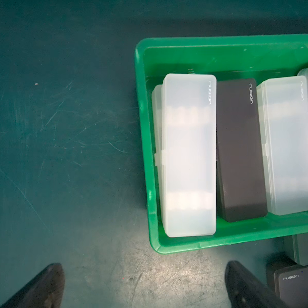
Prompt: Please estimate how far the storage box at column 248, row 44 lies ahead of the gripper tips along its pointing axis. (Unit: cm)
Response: The storage box at column 248, row 44: 19.4 centimetres.

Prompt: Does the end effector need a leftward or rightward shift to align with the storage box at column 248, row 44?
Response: Right, judging by the image.

